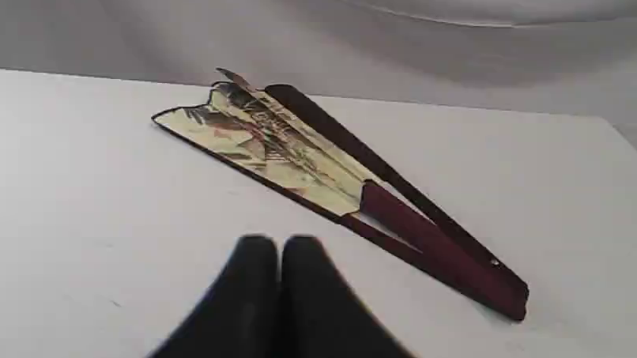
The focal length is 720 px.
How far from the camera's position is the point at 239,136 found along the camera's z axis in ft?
1.949

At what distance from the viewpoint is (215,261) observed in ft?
1.501

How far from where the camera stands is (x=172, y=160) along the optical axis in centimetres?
55.7

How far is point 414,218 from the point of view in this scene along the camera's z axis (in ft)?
1.615

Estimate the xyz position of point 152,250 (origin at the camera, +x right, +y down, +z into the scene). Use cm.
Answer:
(-10.6, 4.6, 46.0)

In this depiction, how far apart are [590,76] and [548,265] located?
1191 millimetres

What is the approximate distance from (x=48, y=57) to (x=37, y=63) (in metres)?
0.026

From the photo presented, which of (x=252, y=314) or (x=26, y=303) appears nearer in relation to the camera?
(x=252, y=314)

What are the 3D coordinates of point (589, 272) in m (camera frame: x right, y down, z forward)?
(0.181, 0.061, 0.503)

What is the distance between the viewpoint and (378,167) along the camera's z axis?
543 millimetres

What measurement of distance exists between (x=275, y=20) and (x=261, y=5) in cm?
4.2

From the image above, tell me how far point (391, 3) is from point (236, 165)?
98.6 centimetres

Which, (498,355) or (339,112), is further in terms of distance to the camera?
(339,112)

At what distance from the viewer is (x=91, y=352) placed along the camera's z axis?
38.2 centimetres

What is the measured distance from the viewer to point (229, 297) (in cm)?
9.3

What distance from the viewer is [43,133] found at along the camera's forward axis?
56.3 centimetres

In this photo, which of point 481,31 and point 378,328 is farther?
point 481,31

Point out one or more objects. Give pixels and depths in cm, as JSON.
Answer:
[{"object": "whole fan", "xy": [335, 179], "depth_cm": 53.6}]
